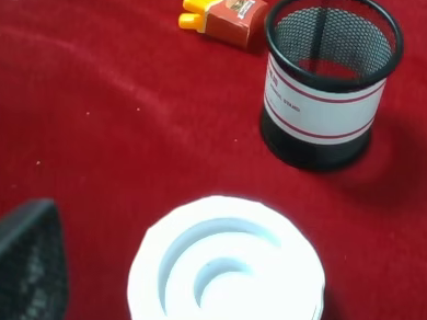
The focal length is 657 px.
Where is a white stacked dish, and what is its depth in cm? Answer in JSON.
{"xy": [227, 272], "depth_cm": 37.7}
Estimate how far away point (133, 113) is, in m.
0.47
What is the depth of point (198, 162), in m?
0.45
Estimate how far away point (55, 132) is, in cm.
45.3
